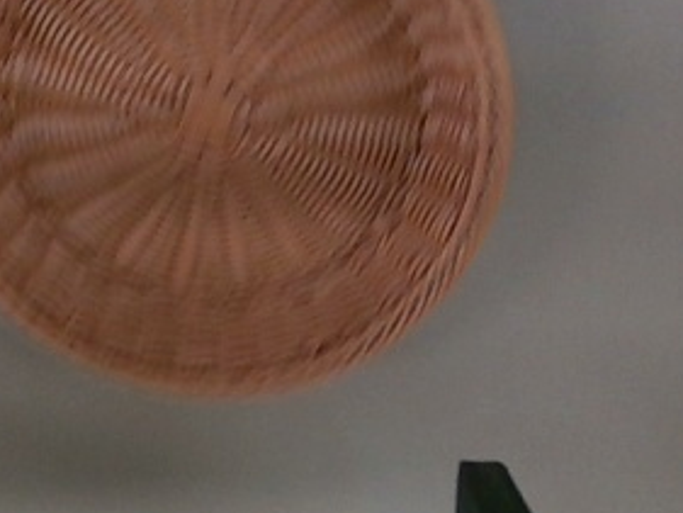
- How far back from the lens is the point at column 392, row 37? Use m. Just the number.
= 0.474
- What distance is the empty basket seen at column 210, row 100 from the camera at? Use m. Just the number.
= 0.485
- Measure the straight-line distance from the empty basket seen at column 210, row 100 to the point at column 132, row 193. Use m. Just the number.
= 0.068
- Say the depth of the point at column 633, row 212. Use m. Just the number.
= 0.538
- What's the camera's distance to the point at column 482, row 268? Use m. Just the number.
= 0.547
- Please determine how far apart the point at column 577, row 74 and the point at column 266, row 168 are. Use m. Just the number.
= 0.171
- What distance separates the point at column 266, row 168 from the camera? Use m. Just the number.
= 0.502
